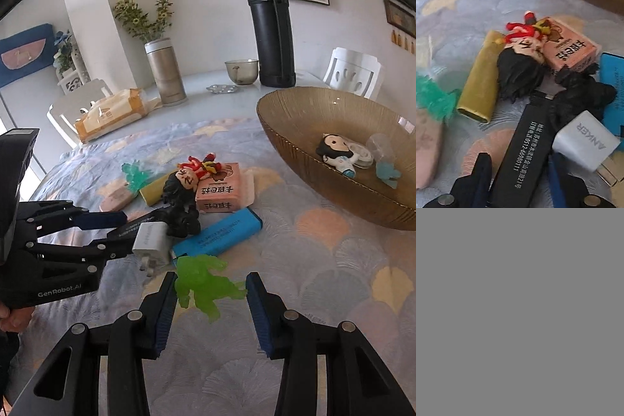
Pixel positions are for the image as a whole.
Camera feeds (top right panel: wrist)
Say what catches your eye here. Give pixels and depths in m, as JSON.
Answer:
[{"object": "Anker charger", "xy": [585, 141], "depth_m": 0.108}]

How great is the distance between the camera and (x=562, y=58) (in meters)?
0.151

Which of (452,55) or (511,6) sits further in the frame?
(511,6)

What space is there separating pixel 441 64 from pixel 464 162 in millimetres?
87

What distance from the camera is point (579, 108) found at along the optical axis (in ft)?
0.402

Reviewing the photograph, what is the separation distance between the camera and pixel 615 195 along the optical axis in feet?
0.377

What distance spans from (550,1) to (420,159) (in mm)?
210

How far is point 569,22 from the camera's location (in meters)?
0.206

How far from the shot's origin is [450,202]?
0.075m

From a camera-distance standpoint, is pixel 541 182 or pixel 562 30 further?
pixel 562 30

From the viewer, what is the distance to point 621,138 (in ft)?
0.407

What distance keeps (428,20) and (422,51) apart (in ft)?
0.170

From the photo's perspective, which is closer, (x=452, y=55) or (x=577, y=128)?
(x=577, y=128)

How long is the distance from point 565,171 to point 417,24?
0.677 ft

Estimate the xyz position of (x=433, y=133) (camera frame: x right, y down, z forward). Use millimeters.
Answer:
(-53, 18, 126)

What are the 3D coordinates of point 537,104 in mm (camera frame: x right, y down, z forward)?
(11, 0, 135)

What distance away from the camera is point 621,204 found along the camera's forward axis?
0.365ft

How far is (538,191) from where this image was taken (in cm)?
11.7
